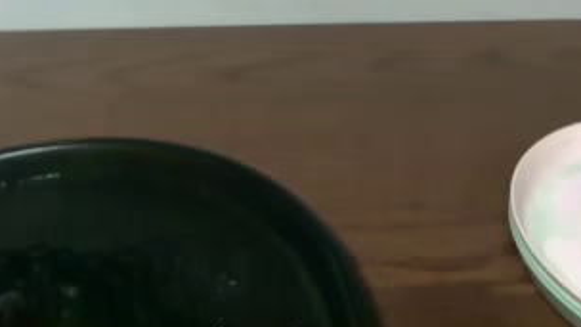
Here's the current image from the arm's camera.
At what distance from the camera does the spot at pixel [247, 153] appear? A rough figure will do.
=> approx. 435 mm
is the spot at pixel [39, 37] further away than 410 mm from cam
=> yep
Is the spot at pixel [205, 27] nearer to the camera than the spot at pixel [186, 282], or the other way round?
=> the spot at pixel [186, 282]
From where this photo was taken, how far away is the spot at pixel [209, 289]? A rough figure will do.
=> approx. 332 mm
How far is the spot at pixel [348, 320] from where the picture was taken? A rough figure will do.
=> approx. 302 mm
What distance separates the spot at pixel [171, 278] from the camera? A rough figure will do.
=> approx. 341 mm
